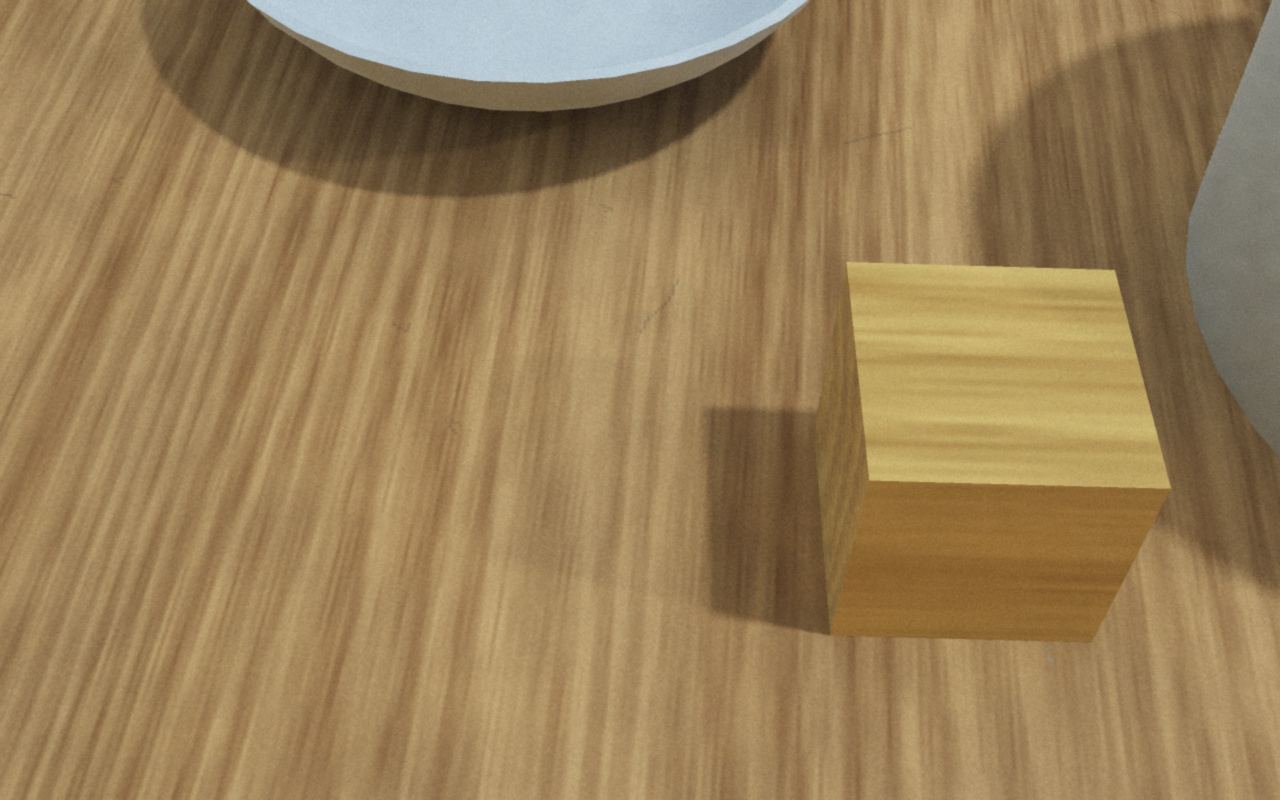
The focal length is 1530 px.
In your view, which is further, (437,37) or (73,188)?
(437,37)

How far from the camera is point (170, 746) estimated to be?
0.241 meters

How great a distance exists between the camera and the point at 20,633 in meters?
0.253

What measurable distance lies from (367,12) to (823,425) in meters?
0.157

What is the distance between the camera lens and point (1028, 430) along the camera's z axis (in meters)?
0.230

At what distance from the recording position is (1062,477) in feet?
0.736

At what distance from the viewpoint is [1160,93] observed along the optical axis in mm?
350

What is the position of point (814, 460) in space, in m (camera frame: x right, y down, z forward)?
(0.032, 0.011, 0.281)

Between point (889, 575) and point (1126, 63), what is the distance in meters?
0.173

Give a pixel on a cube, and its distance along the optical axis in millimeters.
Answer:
[982,453], 227 millimeters

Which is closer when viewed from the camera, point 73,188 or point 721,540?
point 721,540

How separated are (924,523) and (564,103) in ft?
0.404

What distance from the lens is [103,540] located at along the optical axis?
10.42 inches

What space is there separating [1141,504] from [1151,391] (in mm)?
73

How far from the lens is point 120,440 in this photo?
0.278 m

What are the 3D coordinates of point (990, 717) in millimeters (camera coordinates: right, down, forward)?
(57, 52, 249)

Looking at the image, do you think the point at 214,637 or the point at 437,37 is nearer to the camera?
the point at 214,637

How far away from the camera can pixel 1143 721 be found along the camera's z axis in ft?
0.818
